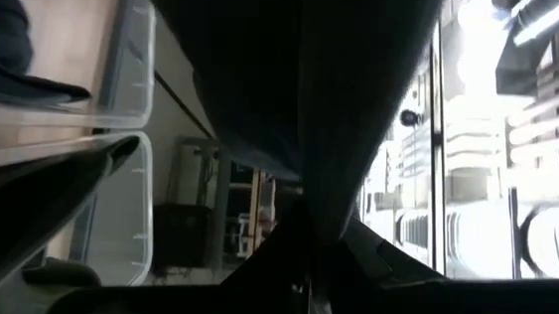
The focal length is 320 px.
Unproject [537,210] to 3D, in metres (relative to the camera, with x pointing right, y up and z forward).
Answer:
(1.653, -0.340, 1.989)

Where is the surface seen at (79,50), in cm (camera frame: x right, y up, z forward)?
(-29.2, 15.6, 48.0)

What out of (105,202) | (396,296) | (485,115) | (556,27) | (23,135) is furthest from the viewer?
(485,115)

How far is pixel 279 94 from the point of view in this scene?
105mm

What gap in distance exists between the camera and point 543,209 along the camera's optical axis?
1.955 m

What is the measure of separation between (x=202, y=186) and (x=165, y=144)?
0.597 metres

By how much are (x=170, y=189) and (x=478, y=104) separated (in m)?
2.730

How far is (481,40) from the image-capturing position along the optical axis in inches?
101.04

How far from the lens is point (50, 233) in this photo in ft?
0.657

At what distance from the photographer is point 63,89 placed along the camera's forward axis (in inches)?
13.06

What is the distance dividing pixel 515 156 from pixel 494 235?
2.626 ft

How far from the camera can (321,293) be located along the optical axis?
3.51 inches

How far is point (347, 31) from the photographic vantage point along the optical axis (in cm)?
7.8

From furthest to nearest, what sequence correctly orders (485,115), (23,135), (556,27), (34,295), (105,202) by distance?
(485,115) → (556,27) → (105,202) → (23,135) → (34,295)

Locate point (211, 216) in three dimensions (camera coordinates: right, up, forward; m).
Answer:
(-0.550, -0.483, 2.652)

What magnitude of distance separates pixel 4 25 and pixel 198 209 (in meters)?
2.401

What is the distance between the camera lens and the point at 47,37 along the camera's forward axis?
16.50 inches

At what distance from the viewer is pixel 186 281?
10.532 ft

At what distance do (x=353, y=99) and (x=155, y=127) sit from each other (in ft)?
8.921

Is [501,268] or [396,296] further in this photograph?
[501,268]

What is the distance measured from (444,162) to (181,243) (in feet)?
7.413

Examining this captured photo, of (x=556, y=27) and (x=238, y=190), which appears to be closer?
(x=556, y=27)

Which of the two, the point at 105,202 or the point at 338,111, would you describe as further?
the point at 105,202
